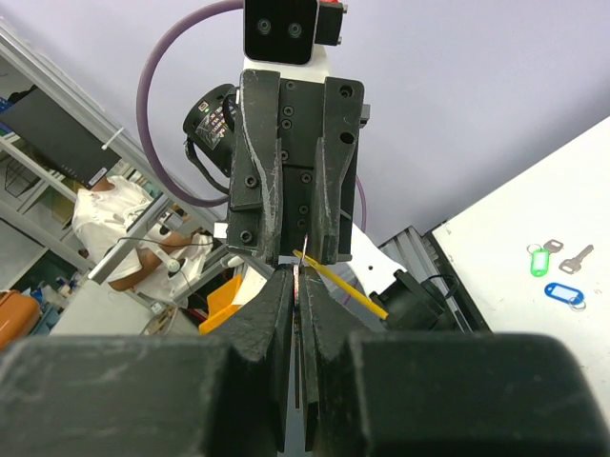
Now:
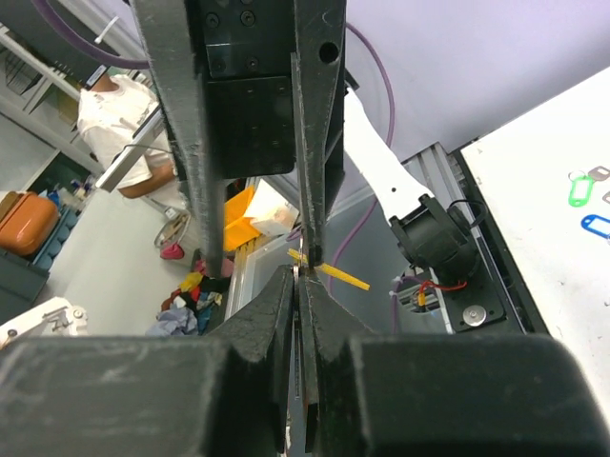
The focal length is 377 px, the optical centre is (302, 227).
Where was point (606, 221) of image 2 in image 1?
[566, 288]
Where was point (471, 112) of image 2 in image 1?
[437, 198]
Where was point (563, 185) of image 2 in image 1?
[524, 257]
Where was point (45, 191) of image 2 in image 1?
[28, 289]
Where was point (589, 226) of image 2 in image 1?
[552, 293]
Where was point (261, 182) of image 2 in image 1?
[249, 269]
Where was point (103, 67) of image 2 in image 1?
[105, 169]
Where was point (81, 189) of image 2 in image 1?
[66, 286]
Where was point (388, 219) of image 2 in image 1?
[368, 295]
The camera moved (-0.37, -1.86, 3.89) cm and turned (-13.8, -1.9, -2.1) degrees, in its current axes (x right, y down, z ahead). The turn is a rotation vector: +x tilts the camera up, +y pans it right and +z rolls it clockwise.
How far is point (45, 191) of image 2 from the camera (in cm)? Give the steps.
Same point in image 1: (28, 289)
Lens distortion: small
Without the rotation = (28, 289) rotated by (13.8, 1.9, 2.1) degrees = (48, 188)
Shift in x = 48 − 45 = 3 px, too small to triangulate
Estimated depth ≈ 248.4 cm
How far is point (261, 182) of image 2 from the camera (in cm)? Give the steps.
Same point in image 1: (249, 269)
Lens distortion: small
Without the rotation = (249, 269) rotated by (13.8, 1.9, 2.1) degrees = (262, 176)
Shift in y = 176 − 182 = -6 px, too small to triangulate
Estimated depth ≈ 98.4 cm
